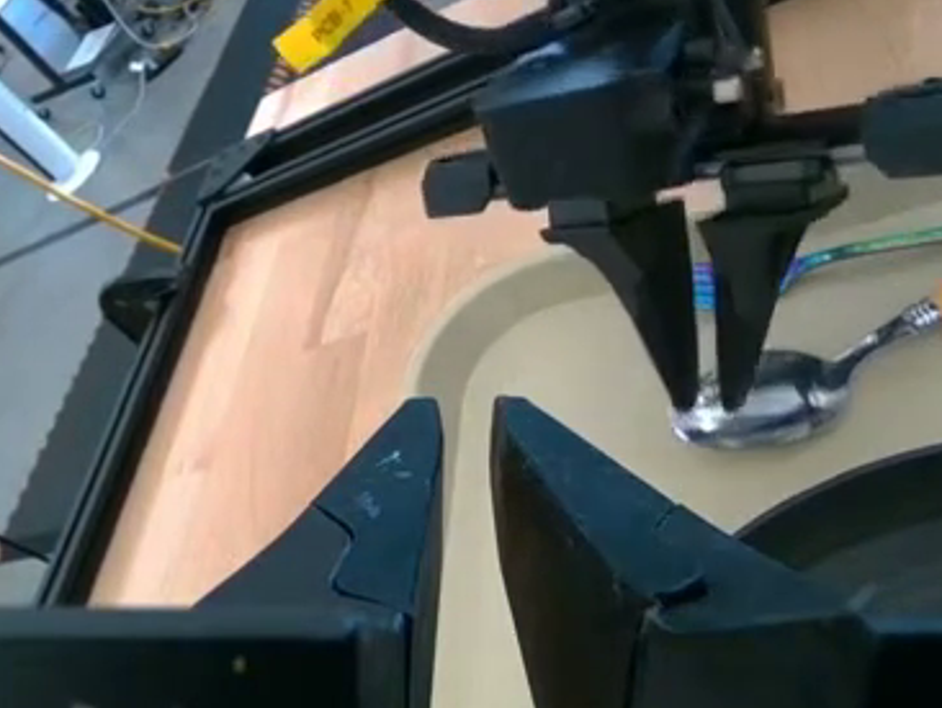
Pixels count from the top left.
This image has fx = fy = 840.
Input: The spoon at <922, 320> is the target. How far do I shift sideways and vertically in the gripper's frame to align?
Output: right by 7.1 inches, down by 2.0 inches
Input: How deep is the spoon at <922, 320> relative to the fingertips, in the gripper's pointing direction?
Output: 7.1 inches
